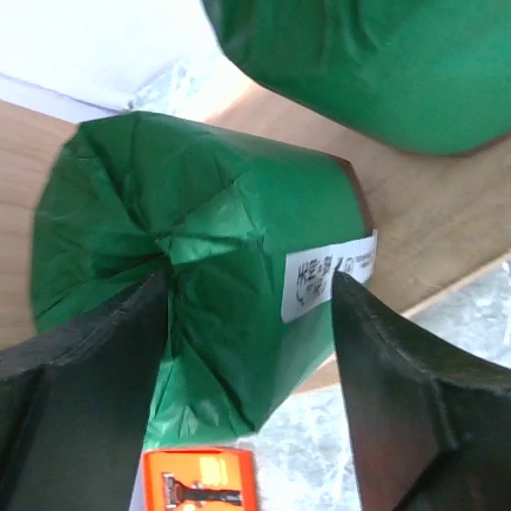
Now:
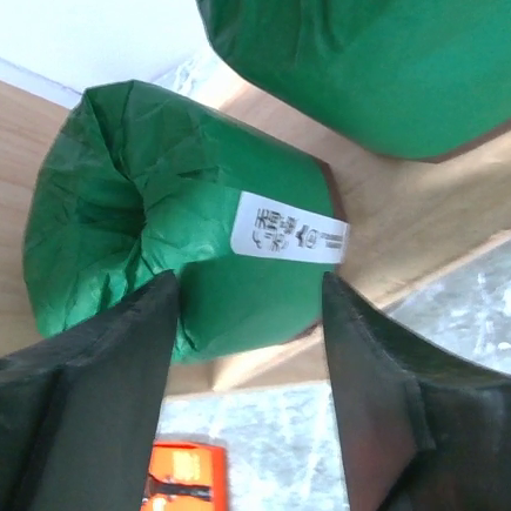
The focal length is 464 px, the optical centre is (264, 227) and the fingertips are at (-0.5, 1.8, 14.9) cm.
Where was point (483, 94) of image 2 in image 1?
out of view
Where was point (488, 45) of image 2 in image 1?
out of view
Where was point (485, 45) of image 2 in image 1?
out of view
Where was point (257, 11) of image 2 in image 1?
[274, 10]
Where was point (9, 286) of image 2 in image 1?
[17, 317]
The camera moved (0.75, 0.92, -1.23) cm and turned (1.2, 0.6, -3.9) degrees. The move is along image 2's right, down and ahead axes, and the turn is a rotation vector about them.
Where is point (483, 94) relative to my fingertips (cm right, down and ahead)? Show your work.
Match in image 1: out of view, so can't triangulate
Depth by eye ≈ 15.9 cm
Right of the camera = (x − centre x) × depth / focal length = (483 − 264) × 15.9 / 464 = 7.5 cm
Down from the camera = (y − centre y) × depth / focal length = (94 − 227) × 15.9 / 464 = -4.6 cm
Offset = (right, down, depth) − fingertips = (7.5, -4.6, 15.9) − (-0.5, 1.8, 14.9) = (8.0, -6.4, 1.0) cm
Is that point where the fingertips would close? no
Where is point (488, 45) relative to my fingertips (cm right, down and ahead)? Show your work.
Match in image 1: out of view, so can't triangulate
Depth by eye ≈ 13.7 cm
Right of the camera ≈ 6.7 cm
Down from the camera ≈ -5.5 cm
Offset = (right, down, depth) − fingertips = (6.7, -5.5, 13.7) − (-0.5, 1.8, 14.9) = (7.2, -7.3, -1.2) cm
Is that point where the fingertips would close? no
